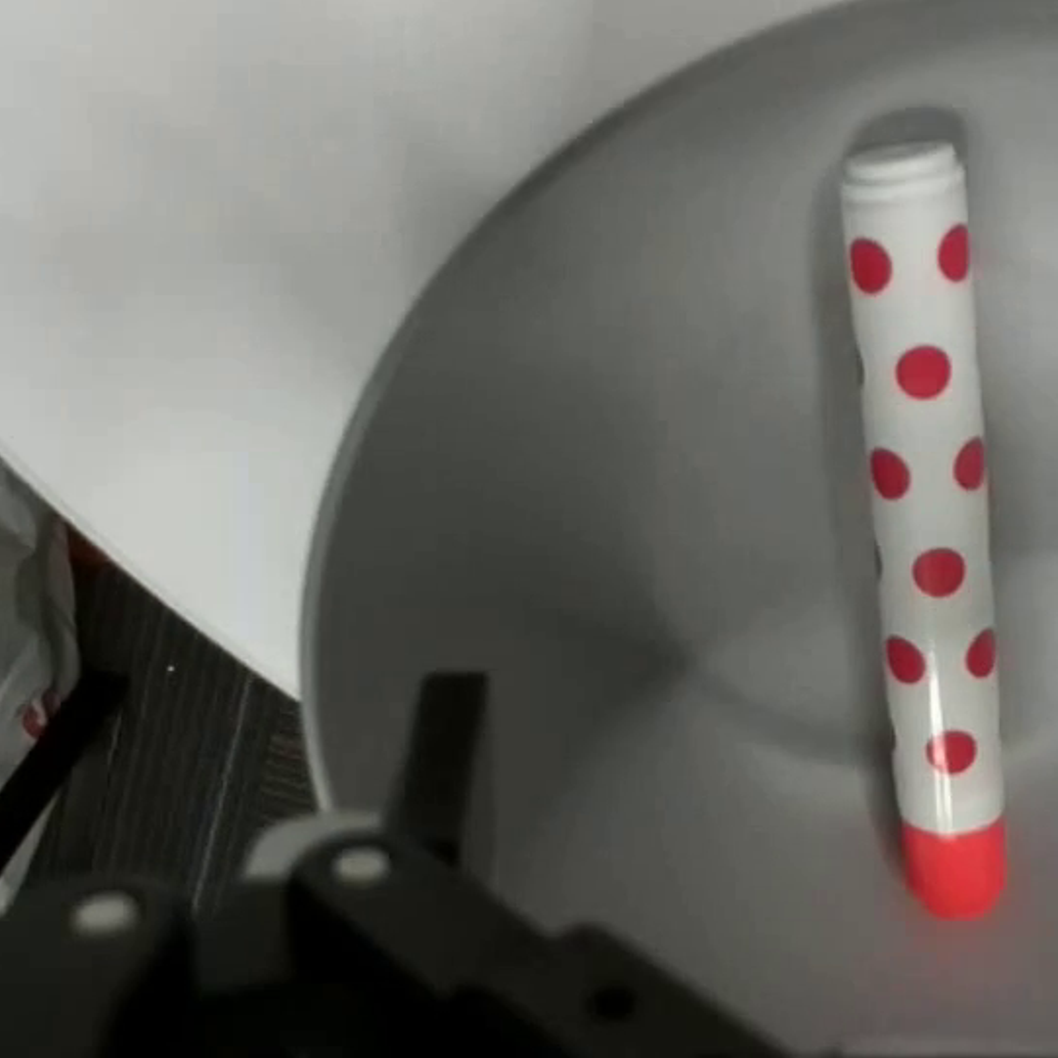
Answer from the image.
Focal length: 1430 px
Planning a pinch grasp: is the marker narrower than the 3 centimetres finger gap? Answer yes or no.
yes
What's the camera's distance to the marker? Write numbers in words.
twenty-one centimetres
